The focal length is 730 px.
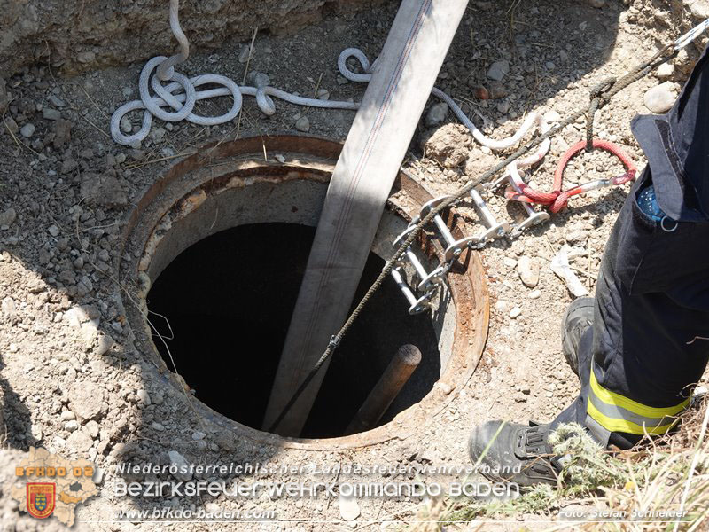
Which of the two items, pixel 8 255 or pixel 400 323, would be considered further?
pixel 400 323

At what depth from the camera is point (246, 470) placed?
2562mm

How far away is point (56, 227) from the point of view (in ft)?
8.99

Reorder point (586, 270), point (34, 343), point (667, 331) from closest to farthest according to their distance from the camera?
point (667, 331), point (34, 343), point (586, 270)

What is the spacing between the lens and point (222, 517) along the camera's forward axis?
7.98ft

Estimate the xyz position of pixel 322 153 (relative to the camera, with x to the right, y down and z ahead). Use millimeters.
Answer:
(-152, -525, 3412)

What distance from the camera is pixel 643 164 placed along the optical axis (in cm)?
334

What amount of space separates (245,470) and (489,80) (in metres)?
2.14

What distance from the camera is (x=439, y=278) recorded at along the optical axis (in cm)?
328

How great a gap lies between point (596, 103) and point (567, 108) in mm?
474

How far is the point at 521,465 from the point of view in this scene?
102 inches

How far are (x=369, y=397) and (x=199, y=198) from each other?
125 cm

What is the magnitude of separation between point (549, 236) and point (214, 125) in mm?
1564

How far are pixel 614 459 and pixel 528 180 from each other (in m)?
1.43

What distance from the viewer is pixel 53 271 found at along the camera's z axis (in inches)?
105

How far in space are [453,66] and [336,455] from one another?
1935mm

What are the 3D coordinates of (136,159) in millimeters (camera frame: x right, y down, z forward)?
(-897, -438, 2990)

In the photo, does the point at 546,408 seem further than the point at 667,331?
Yes

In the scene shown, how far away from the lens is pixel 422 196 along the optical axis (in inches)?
132

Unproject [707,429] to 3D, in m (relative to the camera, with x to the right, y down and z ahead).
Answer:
(1.11, 0.51, 2.29)

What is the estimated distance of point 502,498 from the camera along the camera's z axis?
2.54m

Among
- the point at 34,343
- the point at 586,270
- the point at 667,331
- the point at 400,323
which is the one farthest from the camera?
the point at 400,323
